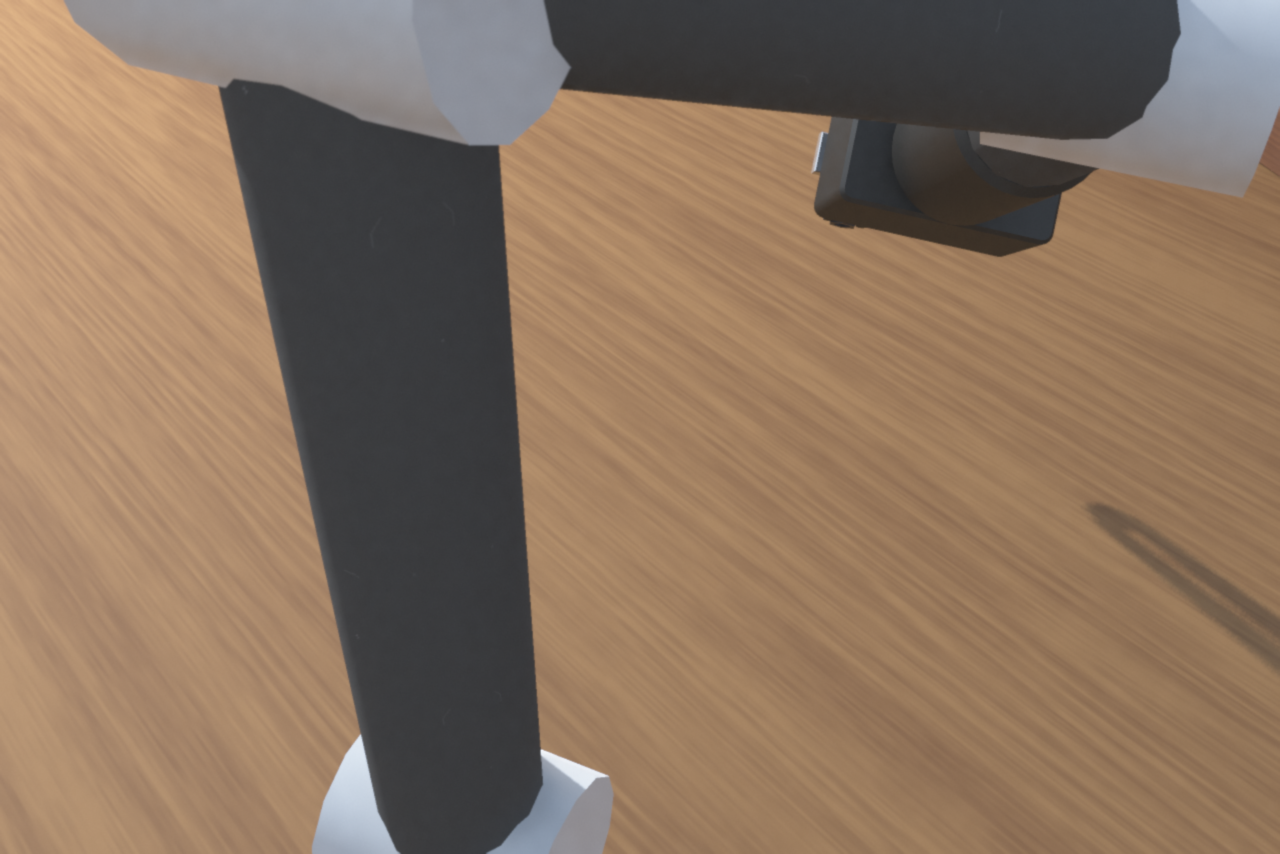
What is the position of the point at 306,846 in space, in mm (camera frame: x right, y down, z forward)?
(-134, 169, 512)

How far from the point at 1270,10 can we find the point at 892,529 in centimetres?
38.3

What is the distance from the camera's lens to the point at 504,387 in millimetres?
270

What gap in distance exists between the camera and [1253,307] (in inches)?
32.10

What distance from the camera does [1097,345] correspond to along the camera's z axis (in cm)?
78.2

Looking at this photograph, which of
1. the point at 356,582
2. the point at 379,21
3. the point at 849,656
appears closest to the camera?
the point at 379,21

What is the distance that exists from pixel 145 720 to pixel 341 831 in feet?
0.742

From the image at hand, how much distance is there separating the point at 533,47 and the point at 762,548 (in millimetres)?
453

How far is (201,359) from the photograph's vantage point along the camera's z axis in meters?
0.759

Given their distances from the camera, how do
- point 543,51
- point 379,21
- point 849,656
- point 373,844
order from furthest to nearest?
point 849,656, point 373,844, point 543,51, point 379,21

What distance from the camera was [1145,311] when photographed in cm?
81.0

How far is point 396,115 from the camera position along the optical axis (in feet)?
0.667

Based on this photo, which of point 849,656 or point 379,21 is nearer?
point 379,21

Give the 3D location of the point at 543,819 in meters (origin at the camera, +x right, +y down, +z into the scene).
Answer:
(-0.028, 0.112, 0.364)

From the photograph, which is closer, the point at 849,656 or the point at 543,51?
the point at 543,51

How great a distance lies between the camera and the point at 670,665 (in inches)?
23.06

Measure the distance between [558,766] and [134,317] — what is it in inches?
20.80

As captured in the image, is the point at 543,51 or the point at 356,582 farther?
the point at 356,582

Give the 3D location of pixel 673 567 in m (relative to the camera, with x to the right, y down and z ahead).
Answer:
(0.017, 0.070, 0.633)

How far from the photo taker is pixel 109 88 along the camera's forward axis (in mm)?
1037

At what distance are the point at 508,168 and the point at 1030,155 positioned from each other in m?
0.610

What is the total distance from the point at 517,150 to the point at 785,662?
0.518 m

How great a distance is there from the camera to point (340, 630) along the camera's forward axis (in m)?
0.316
